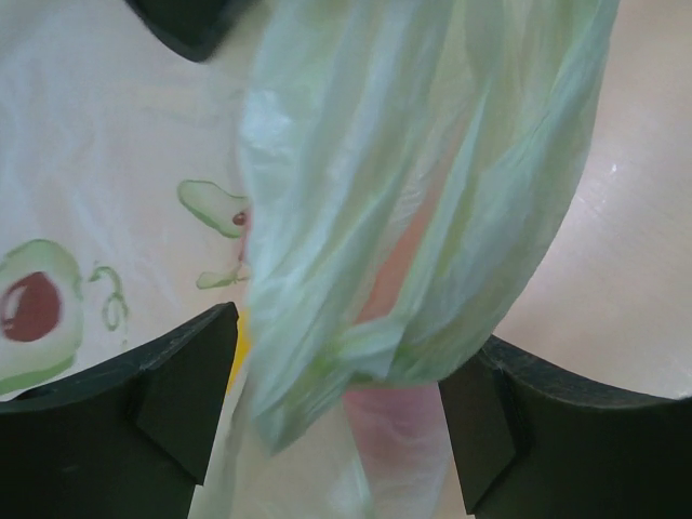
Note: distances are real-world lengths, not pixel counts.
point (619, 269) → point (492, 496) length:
0.214 m
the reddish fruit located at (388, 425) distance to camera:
0.279 m
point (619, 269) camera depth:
0.252 m
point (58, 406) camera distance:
0.064 m
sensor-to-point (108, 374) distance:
0.087 m
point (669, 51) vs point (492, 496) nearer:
Point (492, 496)
